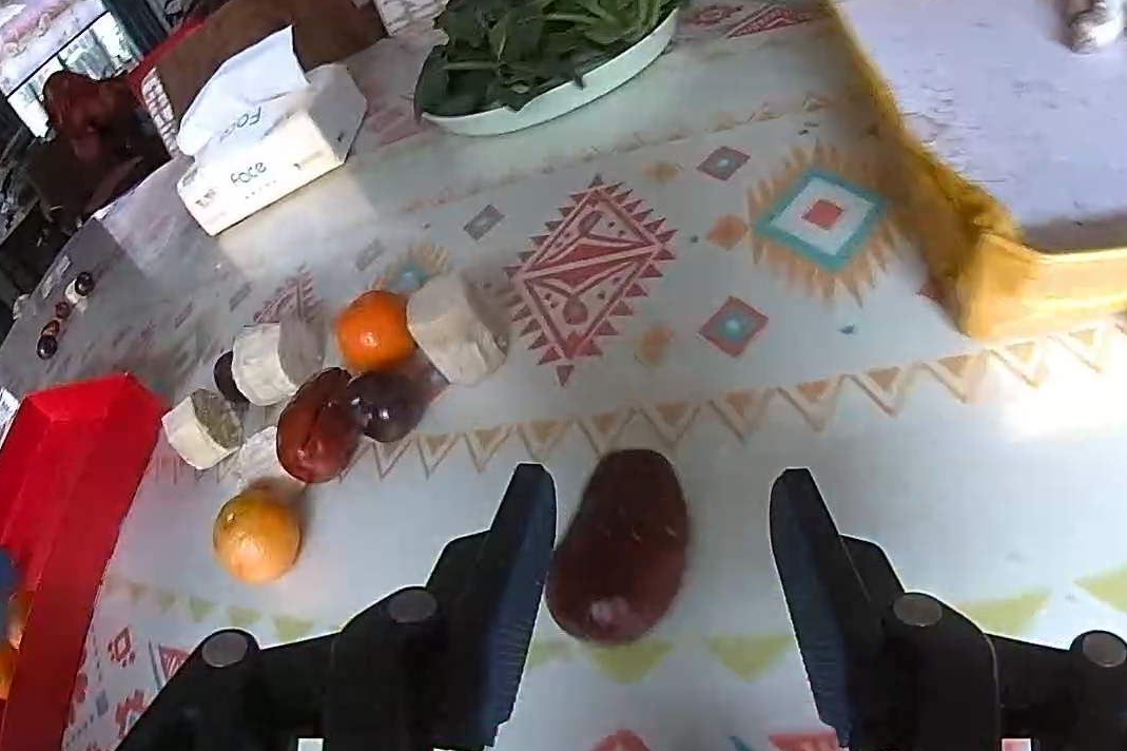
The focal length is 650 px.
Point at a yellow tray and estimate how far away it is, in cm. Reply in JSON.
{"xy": [1004, 286], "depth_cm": 14.5}
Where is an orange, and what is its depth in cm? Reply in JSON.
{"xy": [254, 538], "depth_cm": 17.6}
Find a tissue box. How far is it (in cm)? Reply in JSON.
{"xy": [312, 138], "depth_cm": 37.8}
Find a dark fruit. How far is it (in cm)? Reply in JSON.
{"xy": [617, 566], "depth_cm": 13.6}
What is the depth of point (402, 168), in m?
0.365
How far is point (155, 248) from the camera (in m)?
0.483
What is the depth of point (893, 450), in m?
0.160
